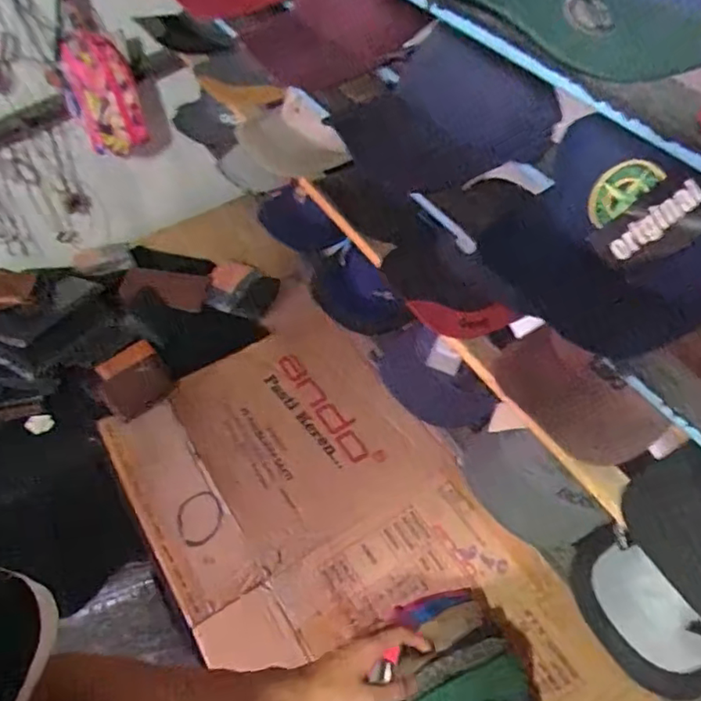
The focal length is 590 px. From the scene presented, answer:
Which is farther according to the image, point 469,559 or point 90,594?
point 90,594

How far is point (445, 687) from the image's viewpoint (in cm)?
69.8

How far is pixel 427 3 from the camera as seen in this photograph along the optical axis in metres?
0.390

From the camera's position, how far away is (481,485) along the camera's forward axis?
28.95 inches

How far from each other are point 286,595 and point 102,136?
2.943 ft

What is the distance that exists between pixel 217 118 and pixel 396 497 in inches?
32.47

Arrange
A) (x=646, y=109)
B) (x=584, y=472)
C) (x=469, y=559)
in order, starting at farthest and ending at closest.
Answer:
1. (x=469, y=559)
2. (x=584, y=472)
3. (x=646, y=109)

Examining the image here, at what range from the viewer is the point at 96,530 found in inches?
58.49

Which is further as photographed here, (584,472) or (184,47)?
(184,47)

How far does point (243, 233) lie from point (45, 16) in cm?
58.6

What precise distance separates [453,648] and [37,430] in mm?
856

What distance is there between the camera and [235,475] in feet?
3.385

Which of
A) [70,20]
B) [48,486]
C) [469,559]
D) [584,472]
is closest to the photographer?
[584,472]

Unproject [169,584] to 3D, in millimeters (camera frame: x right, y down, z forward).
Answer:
(-285, 367, 929)

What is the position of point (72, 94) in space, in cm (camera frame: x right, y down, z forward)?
(-51.2, -47.2, 108.8)

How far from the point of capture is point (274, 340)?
4.041ft

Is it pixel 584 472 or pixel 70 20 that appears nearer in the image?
pixel 584 472

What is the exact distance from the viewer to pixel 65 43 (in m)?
1.045

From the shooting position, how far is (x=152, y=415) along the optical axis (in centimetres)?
110.5

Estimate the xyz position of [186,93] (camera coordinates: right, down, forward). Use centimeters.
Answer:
(-39.8, -62.5, 143.7)

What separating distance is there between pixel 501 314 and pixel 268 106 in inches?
22.16

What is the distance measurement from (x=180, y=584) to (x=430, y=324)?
587 mm

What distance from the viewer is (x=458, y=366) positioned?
0.805m
